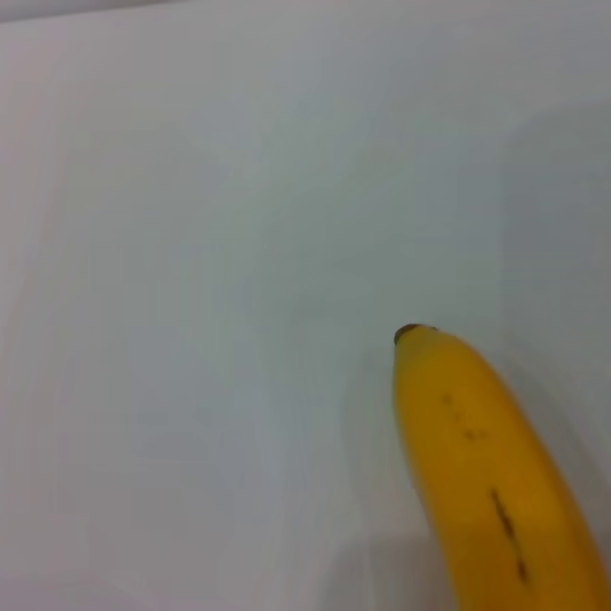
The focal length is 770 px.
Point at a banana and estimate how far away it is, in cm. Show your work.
Pixel: (507, 521)
Opposite edges: (423, 502), (547, 454)
Span in pixels = sqrt((547 - 423)**2 + (502 - 454)**2) = 133 px
Physical span ~ 3.4 cm
Distance from the camera = focal length * physical span / span in pixels = 770 * 3.4 / 133 = 19.7 cm
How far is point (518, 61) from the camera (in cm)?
35.6
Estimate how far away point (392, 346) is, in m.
0.270
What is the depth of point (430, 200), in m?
0.311
